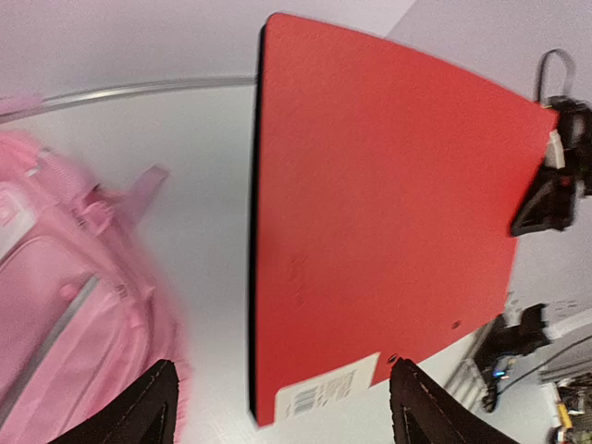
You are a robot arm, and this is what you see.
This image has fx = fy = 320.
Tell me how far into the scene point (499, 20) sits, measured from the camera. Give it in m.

Maybe 0.513 meters.

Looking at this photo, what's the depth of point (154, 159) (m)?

About 0.434 meters.

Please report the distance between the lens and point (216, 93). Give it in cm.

56.2 centimeters or so.

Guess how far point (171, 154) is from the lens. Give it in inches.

17.7 inches, roughly.

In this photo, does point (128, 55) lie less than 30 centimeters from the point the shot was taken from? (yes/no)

no

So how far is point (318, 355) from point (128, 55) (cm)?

My estimate is 52.7 centimeters.

